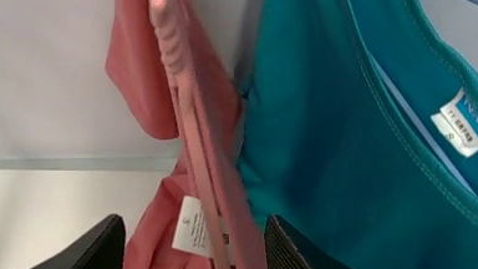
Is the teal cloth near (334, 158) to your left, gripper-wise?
no
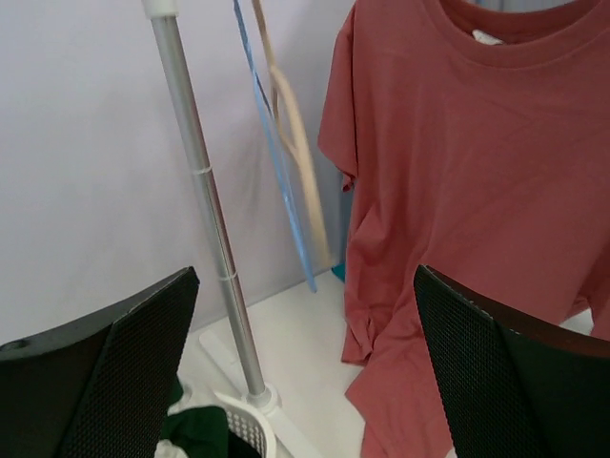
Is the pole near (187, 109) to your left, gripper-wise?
yes
